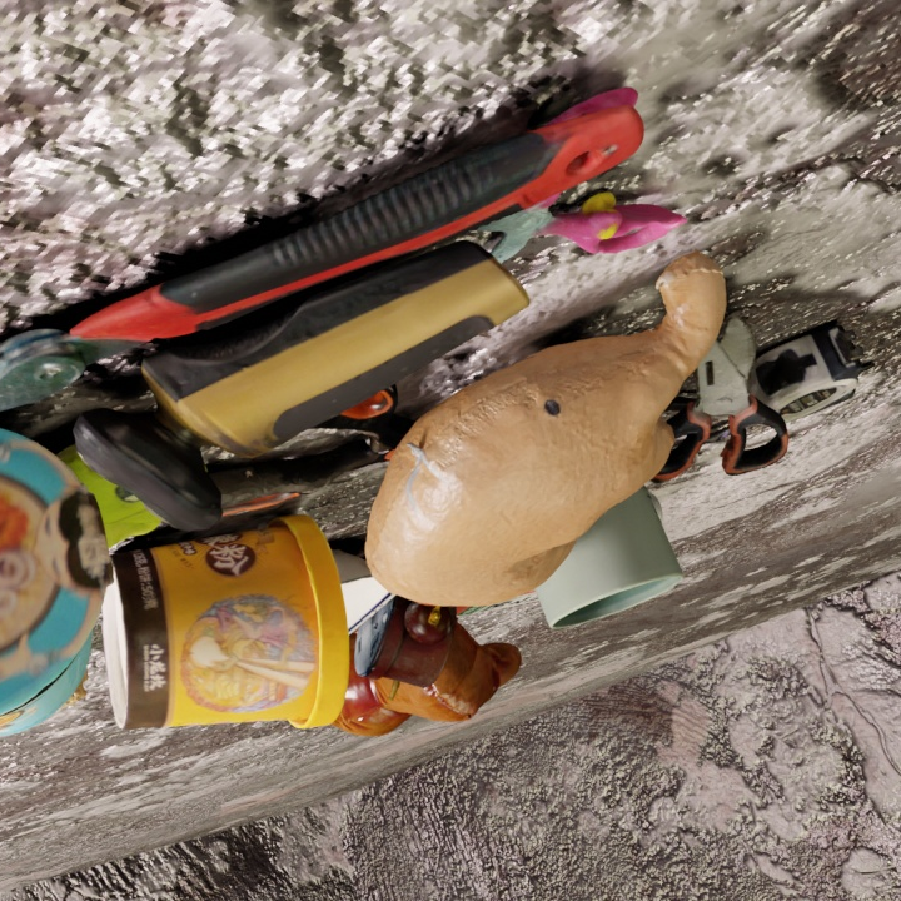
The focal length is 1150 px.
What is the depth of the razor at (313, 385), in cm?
41.1
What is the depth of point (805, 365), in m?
0.667
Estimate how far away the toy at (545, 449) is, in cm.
53.4
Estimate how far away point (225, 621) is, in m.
0.572
